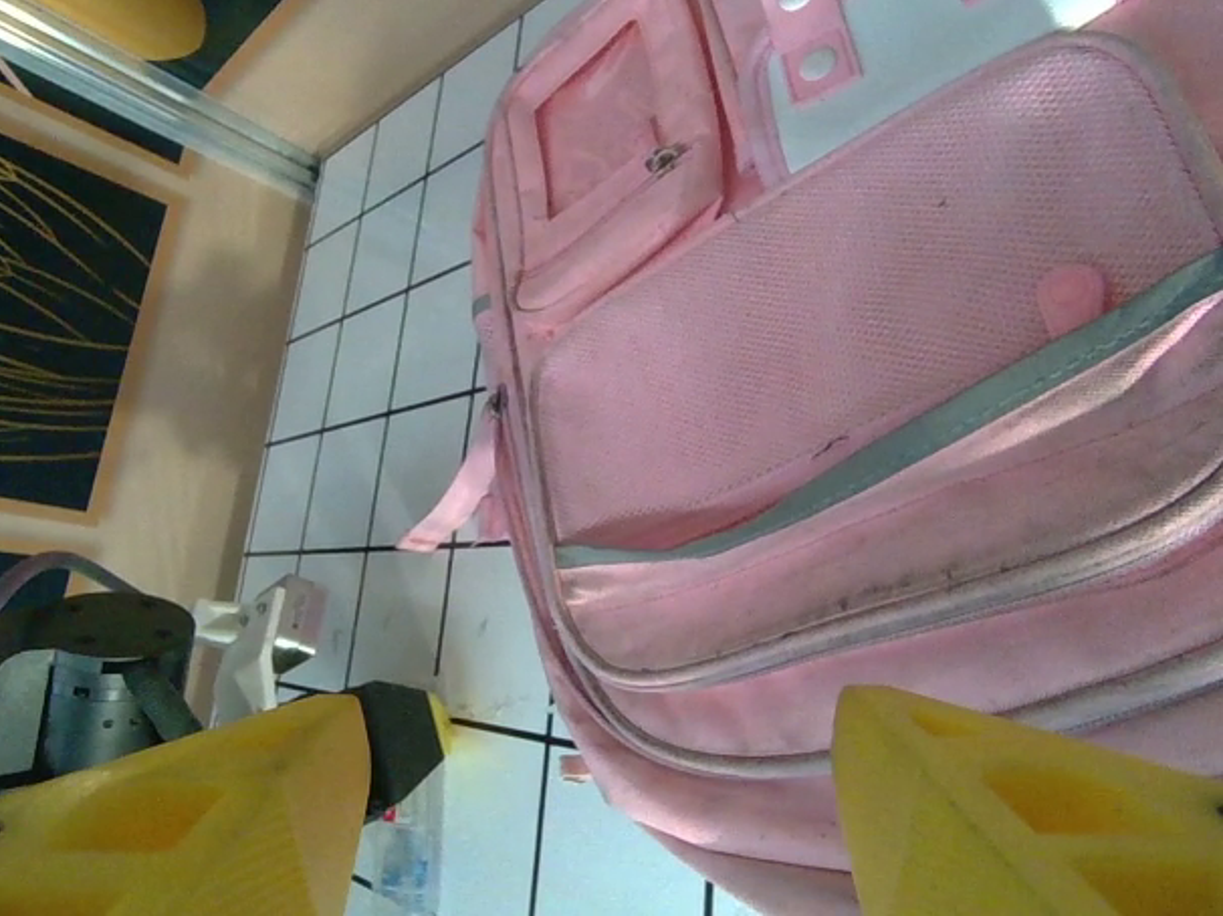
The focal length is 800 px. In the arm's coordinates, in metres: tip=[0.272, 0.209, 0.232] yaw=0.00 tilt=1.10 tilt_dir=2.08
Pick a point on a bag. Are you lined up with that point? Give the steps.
Bag: at (848, 259)
Spot straight below the gripper: (992, 760)
Offset right in the picture ≈ -0.011 m
Offset up in the picture ≈ 0.143 m
Picture right, in the arm's axes = (cos(yaw), sin(yaw)) = (cos(0.00), sin(0.00)) = (1.000, 0.000)
Picture up, in the arm's axes = (-sin(yaw), cos(yaw)) = (0.000, 1.000)
Move = offset right × picture right + offset up × picture up = -0.011 × (1.000, 0.000) + 0.143 × (0.000, 1.000) = (-0.011, 0.143) m
Target = tip + move = (0.272, 0.209) + (-0.011, 0.143) = (0.261, 0.352) m
Distance to move = √((-0.011)² + 0.143²) = 0.143 m
Lined up (within 0.02 m)? 0.143 ≥ 0.02, so no
